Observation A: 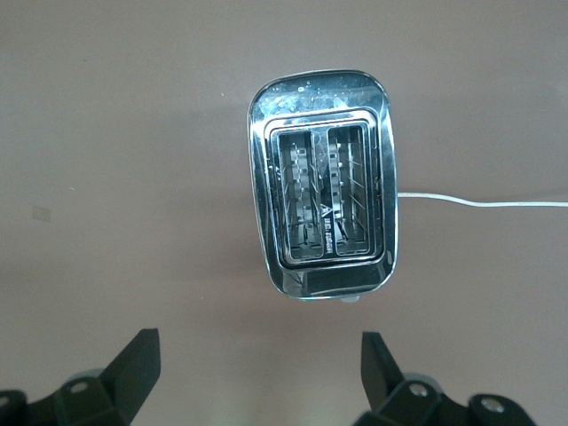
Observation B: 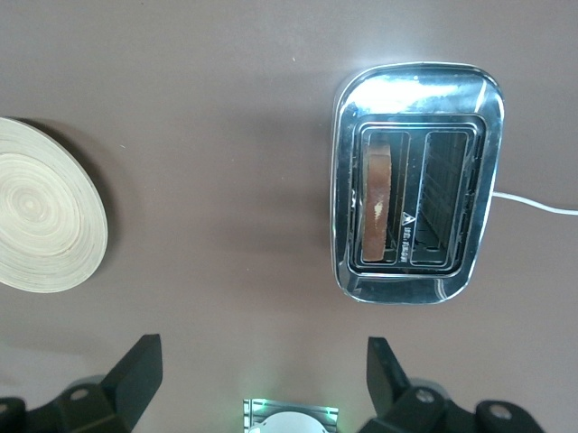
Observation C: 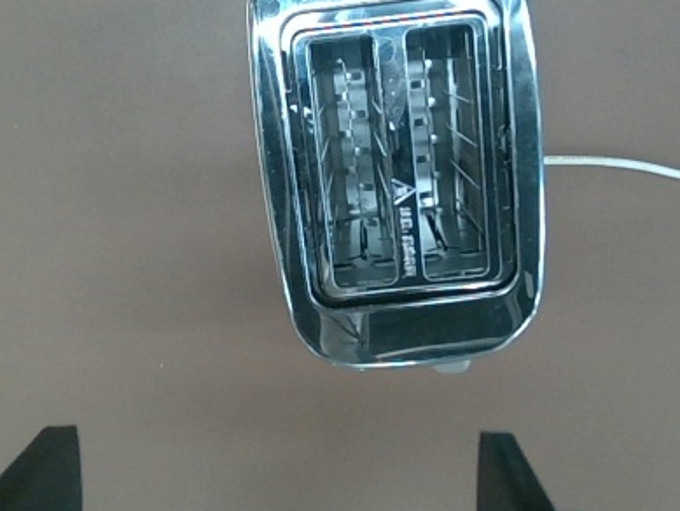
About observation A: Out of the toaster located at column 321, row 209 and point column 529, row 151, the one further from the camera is point column 529, row 151.
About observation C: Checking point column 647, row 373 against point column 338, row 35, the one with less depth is point column 338, row 35.
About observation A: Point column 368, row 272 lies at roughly 38.3 centimetres from the camera.
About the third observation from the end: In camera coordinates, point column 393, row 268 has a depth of 38.9 centimetres.
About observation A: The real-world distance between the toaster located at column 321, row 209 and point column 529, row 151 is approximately 38.7 centimetres.
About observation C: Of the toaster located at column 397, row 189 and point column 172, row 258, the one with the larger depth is point column 172, row 258.
